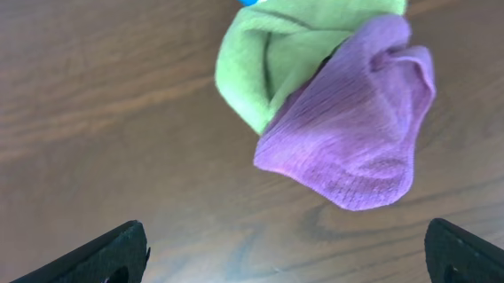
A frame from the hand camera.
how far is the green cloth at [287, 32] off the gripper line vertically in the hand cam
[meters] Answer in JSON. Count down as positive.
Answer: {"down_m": -0.046}
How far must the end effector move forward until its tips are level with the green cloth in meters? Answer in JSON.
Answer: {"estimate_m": 0.235}
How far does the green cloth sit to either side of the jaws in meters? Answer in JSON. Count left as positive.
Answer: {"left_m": -0.004}
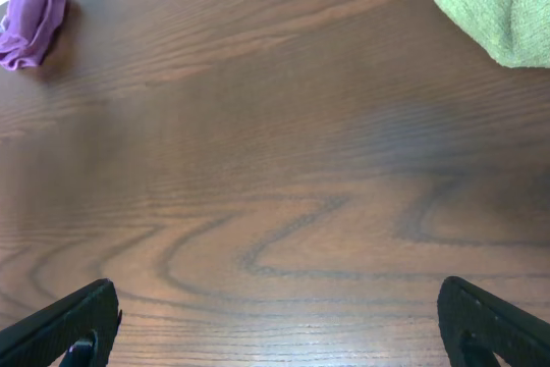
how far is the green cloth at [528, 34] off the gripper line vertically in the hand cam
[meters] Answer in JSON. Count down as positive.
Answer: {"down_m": -0.070}
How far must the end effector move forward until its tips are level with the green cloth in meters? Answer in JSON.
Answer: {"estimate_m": 0.180}
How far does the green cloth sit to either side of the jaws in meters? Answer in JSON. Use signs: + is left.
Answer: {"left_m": -0.177}
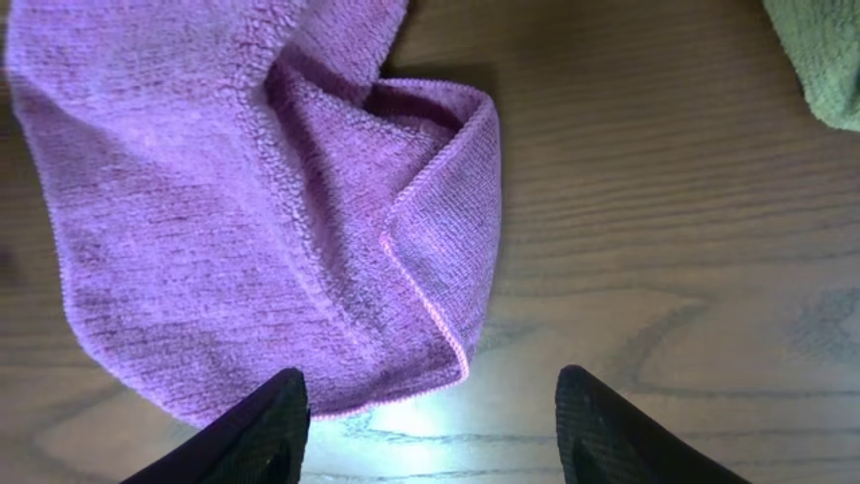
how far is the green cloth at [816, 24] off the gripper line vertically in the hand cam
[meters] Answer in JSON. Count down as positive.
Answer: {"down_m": -0.077}
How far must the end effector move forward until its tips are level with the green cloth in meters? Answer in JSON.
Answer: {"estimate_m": 0.117}
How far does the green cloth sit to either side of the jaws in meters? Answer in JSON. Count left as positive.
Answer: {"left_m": -0.151}
